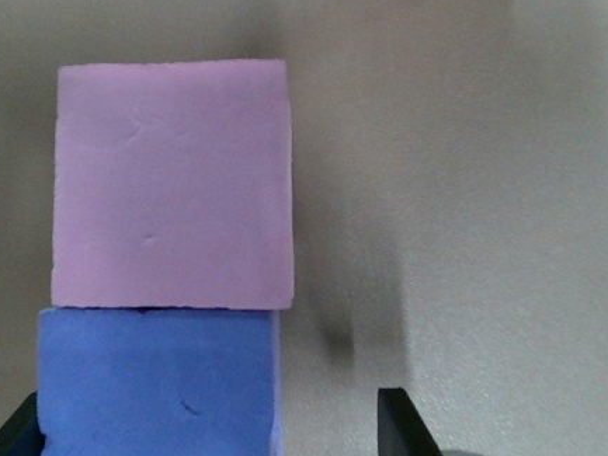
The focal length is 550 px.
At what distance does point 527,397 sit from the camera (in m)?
0.18

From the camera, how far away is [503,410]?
0.18 metres

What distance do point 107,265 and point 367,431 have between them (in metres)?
0.10

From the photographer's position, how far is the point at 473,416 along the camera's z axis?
183 millimetres

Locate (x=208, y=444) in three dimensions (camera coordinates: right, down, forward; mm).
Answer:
(-22, 49, 123)

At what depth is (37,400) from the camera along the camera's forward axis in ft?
0.44

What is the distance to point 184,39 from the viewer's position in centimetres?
19.1

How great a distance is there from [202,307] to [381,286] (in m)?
0.08

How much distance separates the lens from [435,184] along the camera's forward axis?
0.621 ft

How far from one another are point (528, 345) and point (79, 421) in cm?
13.9

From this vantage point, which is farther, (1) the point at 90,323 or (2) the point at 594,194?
(2) the point at 594,194

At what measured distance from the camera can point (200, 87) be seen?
0.13 m

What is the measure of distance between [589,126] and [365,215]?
8.2 cm

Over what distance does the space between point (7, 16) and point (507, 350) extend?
0.21 meters

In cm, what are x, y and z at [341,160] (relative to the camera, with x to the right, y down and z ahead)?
(1.3, -2.3, 18.9)

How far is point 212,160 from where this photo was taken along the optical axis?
127 millimetres

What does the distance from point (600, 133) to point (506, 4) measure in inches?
2.18

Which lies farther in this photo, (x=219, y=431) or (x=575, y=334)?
(x=575, y=334)

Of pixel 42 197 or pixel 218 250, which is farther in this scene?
pixel 42 197

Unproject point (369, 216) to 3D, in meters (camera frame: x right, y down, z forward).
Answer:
(0.022, -0.004, 0.188)

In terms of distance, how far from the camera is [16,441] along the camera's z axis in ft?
0.39
